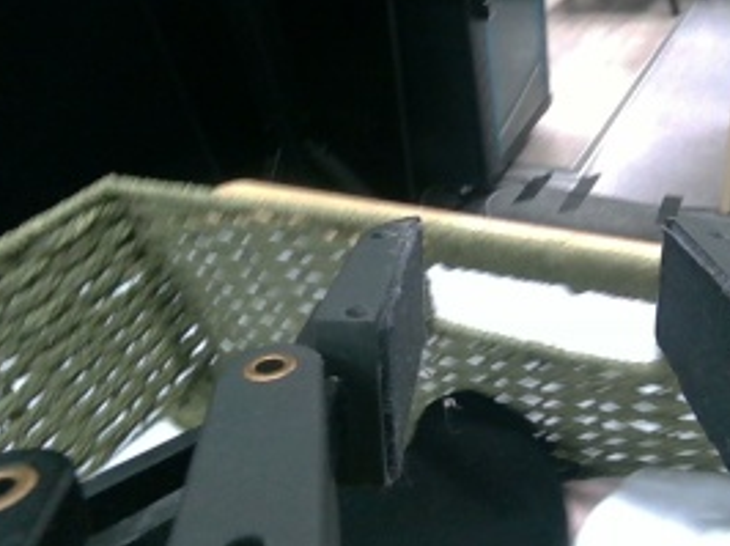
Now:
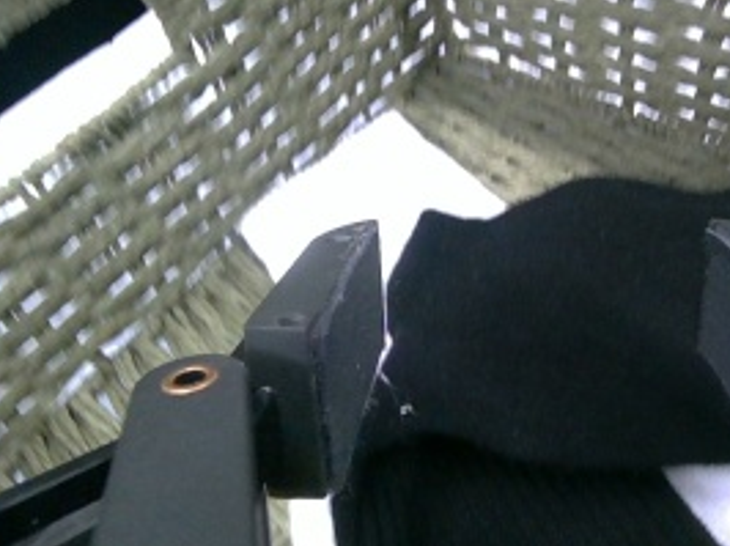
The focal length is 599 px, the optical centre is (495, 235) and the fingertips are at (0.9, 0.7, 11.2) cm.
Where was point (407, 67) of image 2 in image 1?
[181, 379]
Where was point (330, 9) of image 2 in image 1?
[109, 351]
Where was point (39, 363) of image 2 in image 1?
out of view
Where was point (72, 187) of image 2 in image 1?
out of view
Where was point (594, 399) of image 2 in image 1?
out of view
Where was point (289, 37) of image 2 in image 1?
[72, 378]
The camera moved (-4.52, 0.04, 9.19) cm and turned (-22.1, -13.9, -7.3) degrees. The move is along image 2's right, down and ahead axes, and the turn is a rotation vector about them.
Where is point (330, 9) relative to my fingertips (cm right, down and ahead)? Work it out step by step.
Match in image 1: (109, 351)
Lens distortion: small
Corrected for the turn = (109, 351) rotated by (22.1, 13.9, 7.3) degrees = (291, 80)
Shift in y = 80 - 9 = 71 px
Pixels from centre = 80 - 235 = -155 px
Depth = (focal length × move down - pixels from centre × move ahead) / shift = (599 × 0.04 - (-155) × 9.19) / 71 = (23.96 - (-1424.45)) / 71 = 1448.41 / 71 = 20.4 cm
Right of the camera = (x - centre x) × depth / focal length = (330 - 495) × 20.4 / 599 = -5.6 cm
Down from the camera = (y - centre y) × depth / focal length = (9 - 235) × 20.4 / 599 = -7.7 cm
Offset = (right, down, depth) - fingertips = (-5.6, -7.7, 20.4) - (0.9, 0.7, 11.2) = (-6.5, -8.4, 9.2) cm
Between the fingers? no
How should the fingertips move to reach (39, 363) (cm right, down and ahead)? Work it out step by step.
Match in image 1: out of view, so can't triangulate
Estimated depth ≈ 17.0 cm
Right of the camera ≈ -13.1 cm
Down from the camera ≈ 3.7 cm
Offset = (right, down, depth) - fingertips = (-13.1, 3.7, 17.0) - (0.9, 0.7, 11.2) = (-14.0, 3.0, 5.8) cm
Between the fingers? no
